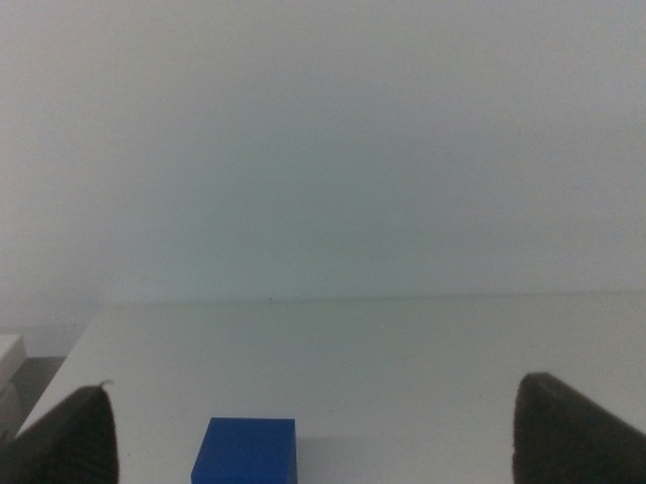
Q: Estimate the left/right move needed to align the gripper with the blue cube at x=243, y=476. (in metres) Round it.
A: Estimate: 0.03 metres left.
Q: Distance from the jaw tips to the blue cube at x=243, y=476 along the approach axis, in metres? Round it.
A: Around 0.17 metres to go.
